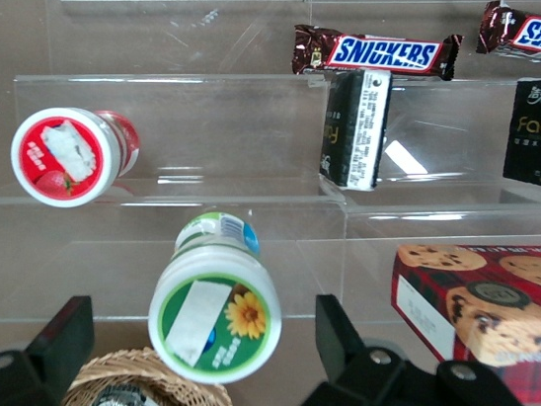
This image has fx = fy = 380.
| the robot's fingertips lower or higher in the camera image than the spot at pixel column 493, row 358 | higher |
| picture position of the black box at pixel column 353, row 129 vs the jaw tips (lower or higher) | higher |
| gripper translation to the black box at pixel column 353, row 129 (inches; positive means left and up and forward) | (-3.4, 2.6, 3.5) |
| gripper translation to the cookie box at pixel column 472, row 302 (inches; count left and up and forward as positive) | (-4.7, -0.4, 0.6) |
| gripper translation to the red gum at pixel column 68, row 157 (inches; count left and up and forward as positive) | (3.0, 2.1, 2.2) |
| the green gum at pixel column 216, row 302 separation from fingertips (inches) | 0.2 |
